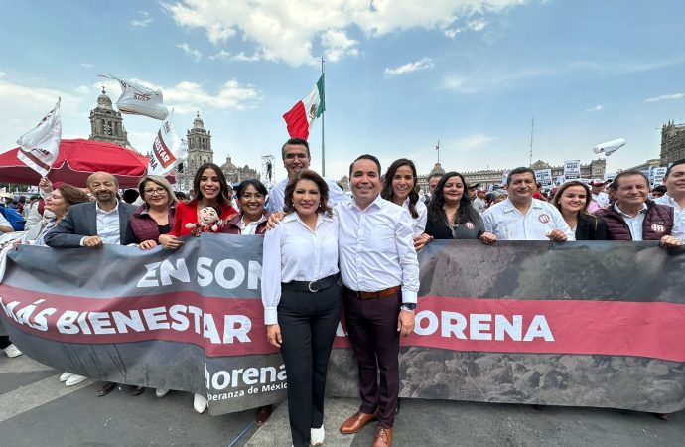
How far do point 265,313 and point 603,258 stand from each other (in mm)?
2707

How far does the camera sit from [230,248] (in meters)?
2.51

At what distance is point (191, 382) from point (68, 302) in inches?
58.1

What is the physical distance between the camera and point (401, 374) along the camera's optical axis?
8.84 feet

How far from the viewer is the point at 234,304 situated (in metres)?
2.48

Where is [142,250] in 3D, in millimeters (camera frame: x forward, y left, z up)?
(2764, 1800, -246)

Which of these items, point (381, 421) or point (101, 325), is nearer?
point (381, 421)

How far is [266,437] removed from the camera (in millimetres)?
2355

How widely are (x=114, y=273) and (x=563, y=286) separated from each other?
12.9ft

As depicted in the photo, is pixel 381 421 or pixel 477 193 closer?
pixel 381 421

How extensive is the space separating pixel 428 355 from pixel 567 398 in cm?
118

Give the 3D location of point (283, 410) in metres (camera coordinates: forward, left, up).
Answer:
(2.67, 0.51, -1.63)

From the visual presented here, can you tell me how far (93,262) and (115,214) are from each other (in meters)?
0.56

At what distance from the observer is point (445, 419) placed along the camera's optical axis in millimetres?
2543

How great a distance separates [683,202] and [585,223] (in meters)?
1.36

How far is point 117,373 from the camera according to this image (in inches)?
113

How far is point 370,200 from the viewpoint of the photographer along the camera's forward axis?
2195 millimetres

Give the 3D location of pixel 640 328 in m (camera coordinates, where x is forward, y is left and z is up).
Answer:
(2.49, -2.41, -0.85)

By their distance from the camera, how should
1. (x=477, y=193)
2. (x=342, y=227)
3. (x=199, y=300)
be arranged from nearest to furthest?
(x=342, y=227) → (x=199, y=300) → (x=477, y=193)

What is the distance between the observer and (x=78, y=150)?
279 inches

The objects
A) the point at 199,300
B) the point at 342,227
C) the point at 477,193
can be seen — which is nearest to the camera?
the point at 342,227

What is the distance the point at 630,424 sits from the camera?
2.45 m
